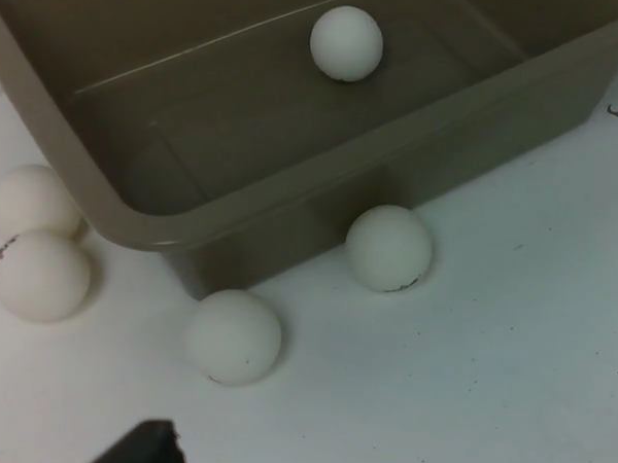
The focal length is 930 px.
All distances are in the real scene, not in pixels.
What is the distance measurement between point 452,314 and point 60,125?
196 millimetres

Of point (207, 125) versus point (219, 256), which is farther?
point (207, 125)

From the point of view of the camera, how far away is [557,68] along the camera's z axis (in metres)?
0.423

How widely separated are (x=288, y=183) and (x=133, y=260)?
0.147 m

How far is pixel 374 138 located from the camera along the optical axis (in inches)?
15.58

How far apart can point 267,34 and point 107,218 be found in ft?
0.859

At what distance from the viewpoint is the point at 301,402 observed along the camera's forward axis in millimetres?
426

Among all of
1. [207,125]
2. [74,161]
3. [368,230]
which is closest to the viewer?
[74,161]

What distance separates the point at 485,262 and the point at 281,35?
20.8cm

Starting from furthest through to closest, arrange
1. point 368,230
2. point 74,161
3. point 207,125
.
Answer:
point 207,125 → point 368,230 → point 74,161

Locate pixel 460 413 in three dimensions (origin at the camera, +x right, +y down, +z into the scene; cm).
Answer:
(6.7, 8.1, 40.6)

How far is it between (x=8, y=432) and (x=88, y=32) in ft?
0.693

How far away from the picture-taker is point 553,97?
46.8 centimetres

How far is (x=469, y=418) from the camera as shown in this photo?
1.327 ft

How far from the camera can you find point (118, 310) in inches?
18.78

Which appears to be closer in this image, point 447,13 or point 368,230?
point 368,230

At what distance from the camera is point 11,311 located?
45.4 centimetres

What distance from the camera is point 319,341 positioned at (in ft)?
1.440

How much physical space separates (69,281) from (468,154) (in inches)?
7.97

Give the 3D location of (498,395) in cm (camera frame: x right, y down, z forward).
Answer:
(8.5, 7.5, 41.3)

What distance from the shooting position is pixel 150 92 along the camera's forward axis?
54.4 centimetres

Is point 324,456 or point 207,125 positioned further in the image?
point 207,125

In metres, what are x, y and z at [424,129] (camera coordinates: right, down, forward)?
(0.049, -0.044, 0.396)
